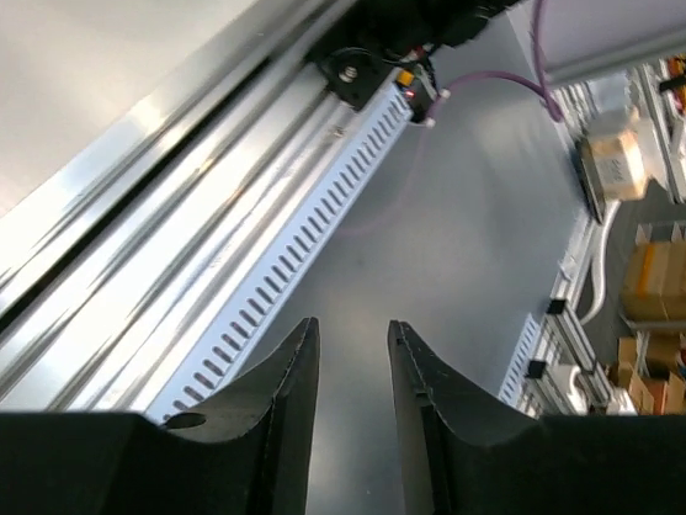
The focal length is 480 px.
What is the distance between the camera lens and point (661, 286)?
126.14 inches

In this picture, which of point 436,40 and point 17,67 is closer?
point 17,67

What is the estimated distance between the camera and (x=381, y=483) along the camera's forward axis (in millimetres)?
449

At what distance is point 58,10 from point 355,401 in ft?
1.169

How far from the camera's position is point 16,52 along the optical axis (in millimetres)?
274

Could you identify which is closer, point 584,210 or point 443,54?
point 443,54

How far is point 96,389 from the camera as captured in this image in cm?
29.0

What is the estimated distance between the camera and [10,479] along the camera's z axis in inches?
1.26

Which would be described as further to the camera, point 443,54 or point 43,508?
point 443,54

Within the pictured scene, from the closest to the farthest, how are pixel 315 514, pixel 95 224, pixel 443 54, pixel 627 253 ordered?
pixel 95 224 → pixel 315 514 → pixel 443 54 → pixel 627 253

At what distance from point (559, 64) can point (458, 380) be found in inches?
30.57

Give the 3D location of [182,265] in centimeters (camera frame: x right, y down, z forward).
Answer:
(-10.9, 0.6, 33.1)

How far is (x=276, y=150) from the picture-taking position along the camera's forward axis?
38.7 centimetres

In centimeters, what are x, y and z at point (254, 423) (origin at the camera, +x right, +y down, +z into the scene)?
(-1.3, 2.5, 7.1)

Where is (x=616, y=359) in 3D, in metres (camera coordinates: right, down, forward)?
(1.996, 0.741, 3.376)

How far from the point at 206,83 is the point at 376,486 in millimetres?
376

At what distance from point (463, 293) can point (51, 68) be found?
17.20 inches

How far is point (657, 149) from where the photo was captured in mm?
806

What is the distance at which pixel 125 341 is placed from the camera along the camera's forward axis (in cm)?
30.3

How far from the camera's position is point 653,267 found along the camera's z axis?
3.356 metres

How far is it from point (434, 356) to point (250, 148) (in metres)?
0.296

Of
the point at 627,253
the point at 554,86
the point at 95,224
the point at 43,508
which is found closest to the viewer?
the point at 43,508

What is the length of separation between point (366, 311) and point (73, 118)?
27.3 cm
